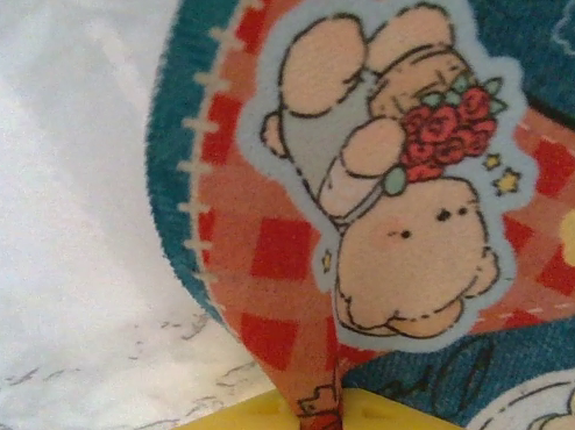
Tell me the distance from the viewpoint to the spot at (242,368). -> 8.9 cm
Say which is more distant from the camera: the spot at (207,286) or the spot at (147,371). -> the spot at (147,371)
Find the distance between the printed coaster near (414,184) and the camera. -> 7.4 cm
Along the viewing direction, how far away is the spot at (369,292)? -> 8.1 cm
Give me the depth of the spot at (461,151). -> 7.3 cm
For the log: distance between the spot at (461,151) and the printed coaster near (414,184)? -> 0.9 cm
